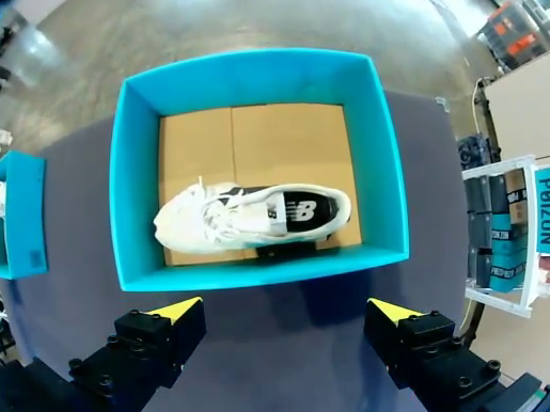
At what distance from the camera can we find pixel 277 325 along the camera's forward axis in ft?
1.202

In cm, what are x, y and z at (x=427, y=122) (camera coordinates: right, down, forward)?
(35.5, -20.6, 41.6)

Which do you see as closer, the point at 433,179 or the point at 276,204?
the point at 276,204

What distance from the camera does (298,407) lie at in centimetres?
35.1

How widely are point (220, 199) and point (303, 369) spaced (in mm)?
365

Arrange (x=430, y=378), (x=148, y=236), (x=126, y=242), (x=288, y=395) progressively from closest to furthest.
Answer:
(x=430, y=378) < (x=126, y=242) < (x=148, y=236) < (x=288, y=395)

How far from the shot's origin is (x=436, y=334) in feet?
0.195

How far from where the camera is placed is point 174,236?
29.8 cm

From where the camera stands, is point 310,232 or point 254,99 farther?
point 254,99

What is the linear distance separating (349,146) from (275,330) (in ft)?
1.205

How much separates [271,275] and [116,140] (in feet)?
0.884

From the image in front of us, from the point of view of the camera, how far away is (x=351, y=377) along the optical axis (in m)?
0.363

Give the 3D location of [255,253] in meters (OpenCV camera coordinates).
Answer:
(-0.032, 0.079, 0.370)

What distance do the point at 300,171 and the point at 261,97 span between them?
0.152 m

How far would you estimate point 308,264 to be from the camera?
27.9 cm

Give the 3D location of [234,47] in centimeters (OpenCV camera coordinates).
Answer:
(-29.2, -109.9, 125.7)

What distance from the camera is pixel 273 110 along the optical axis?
1.282 ft

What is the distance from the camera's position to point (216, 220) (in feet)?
0.942

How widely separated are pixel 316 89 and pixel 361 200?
21.1cm

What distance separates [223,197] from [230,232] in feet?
0.162

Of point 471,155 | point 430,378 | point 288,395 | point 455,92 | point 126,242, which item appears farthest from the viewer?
point 455,92

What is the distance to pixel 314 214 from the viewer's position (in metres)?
0.335

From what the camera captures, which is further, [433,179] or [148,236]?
[433,179]
